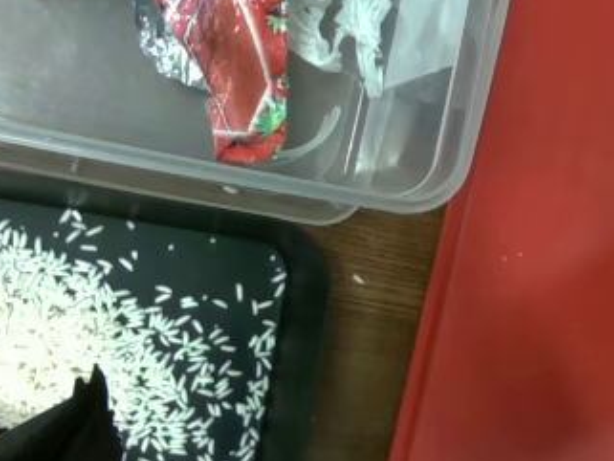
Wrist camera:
Input: How far is the spot at pixel (92, 272) from me, looking through this camera?
Output: approximately 10.3 inches
Input: Where in the image do you see a wrapper, and how far from the camera (in inches)?
Output: (215, 16), 9.3 inches
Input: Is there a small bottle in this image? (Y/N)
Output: N
Input: How far does the camera sit from the spot at pixel (354, 308)?
Output: approximately 11.2 inches
